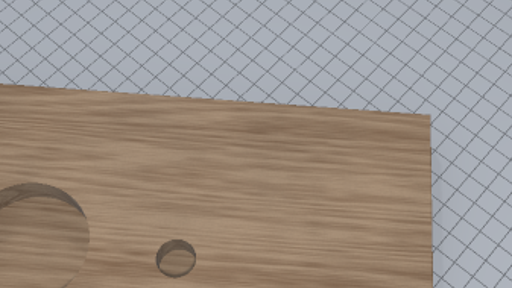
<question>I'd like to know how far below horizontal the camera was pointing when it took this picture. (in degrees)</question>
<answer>63</answer>
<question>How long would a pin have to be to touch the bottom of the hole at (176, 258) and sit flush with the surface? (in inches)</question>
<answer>0.5</answer>
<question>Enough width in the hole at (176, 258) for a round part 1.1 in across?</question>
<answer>No</answer>
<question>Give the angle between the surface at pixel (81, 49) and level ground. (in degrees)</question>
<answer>0</answer>
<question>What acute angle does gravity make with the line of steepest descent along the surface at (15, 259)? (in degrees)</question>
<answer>90</answer>
